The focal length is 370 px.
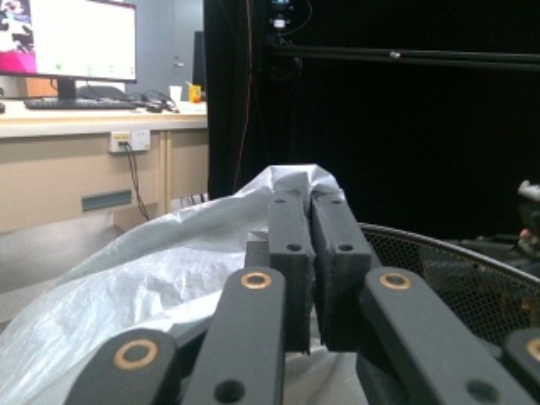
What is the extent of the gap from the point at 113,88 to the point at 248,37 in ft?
3.144

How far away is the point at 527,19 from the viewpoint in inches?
36.81

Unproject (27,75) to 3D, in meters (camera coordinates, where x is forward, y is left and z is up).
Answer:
(1.529, 1.023, 0.539)

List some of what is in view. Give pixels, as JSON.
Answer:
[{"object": "bag", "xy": [145, 279]}]

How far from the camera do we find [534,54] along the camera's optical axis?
36.11 inches

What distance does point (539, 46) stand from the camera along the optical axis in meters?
0.924

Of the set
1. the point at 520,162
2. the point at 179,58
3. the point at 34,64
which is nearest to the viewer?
the point at 520,162

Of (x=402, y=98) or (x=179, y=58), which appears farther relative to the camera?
(x=179, y=58)

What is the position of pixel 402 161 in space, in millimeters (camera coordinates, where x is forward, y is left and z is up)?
(1257, -453, 142)

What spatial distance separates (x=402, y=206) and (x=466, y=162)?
10.29 inches

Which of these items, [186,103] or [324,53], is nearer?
[324,53]

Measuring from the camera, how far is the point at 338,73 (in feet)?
4.458

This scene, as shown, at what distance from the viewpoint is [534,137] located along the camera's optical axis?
980mm

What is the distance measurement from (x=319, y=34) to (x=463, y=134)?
0.643m

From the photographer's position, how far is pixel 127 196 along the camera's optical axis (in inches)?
63.45

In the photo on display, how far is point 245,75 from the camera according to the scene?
4.743ft

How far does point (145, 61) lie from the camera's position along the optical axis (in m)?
4.501

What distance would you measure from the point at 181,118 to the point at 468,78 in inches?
45.39
